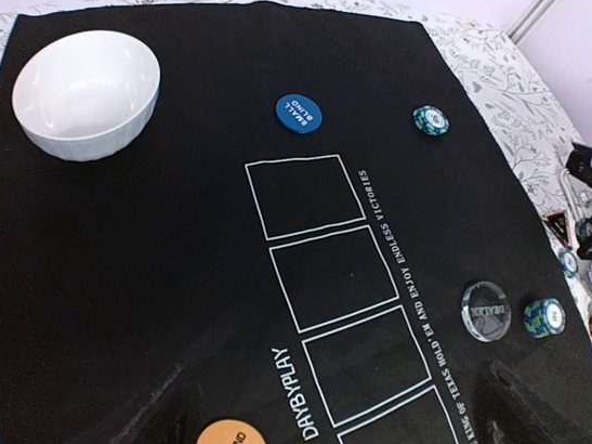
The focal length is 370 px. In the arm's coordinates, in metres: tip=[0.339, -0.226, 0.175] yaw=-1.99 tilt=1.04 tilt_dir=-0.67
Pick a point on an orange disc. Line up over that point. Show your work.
Orange disc: at (228, 440)
Spot straight below the gripper: (244, 390)
Error right in the picture ≈ -0.009 m
Error up in the picture ≈ -0.036 m
Picture right, in the arm's axes = (cos(yaw), sin(yaw)) = (cos(-1.99), sin(-1.99)) = (-0.407, -0.913)
Picture up, in the arm's axes = (-sin(yaw), cos(yaw)) = (0.913, -0.407)
Move = error right × picture right + error up × picture up = -0.009 × (-0.407, -0.913) + (-0.036) × (0.913, -0.407) = (-0.029, 0.023) m
Target = tip + move = (0.339, -0.226) + (-0.029, 0.023) = (0.310, -0.203) m
Distance to move = √((-0.029)² + 0.023²) = 0.037 m
Lined up to begin with (within 0.02 m)? 0.037 ≥ 0.02, so no
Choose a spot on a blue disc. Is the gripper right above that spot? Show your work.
Blue disc: at (299, 113)
Spot straight below the gripper: (244, 390)
Error right in the picture ≈ 0.027 m
Error up in the picture ≈ 0.256 m
Picture right, in the arm's axes = (cos(yaw), sin(yaw)) = (cos(-1.99), sin(-1.99)) = (-0.407, -0.913)
Picture up, in the arm's axes = (-sin(yaw), cos(yaw)) = (0.913, -0.407)
Move = error right × picture right + error up × picture up = 0.027 × (-0.407, -0.913) + 0.256 × (0.913, -0.407) = (0.223, -0.129) m
Target = tip + move = (0.339, -0.226) + (0.223, -0.129) = (0.562, -0.355) m
Distance to move = √(0.223² + (-0.129)²) = 0.258 m
Lined up (within 0.02 m)? 0.258 ≥ 0.02, so no
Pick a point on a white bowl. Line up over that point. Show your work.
White bowl: at (84, 94)
Spot straight below the gripper: (244, 390)
Error right in the picture ≈ -0.171 m
Error up in the picture ≈ 0.205 m
Picture right, in the arm's axes = (cos(yaw), sin(yaw)) = (cos(-1.99), sin(-1.99)) = (-0.407, -0.913)
Picture up, in the arm's axes = (-sin(yaw), cos(yaw)) = (0.913, -0.407)
Move = error right × picture right + error up × picture up = -0.171 × (-0.407, -0.913) + 0.205 × (0.913, -0.407) = (0.257, 0.073) m
Target = tip + move = (0.339, -0.226) + (0.257, 0.073) = (0.596, -0.153) m
Distance to move = √(0.257² + 0.073²) = 0.267 m
Lined up to begin with (within 0.02 m)? 0.267 ≥ 0.02, so no
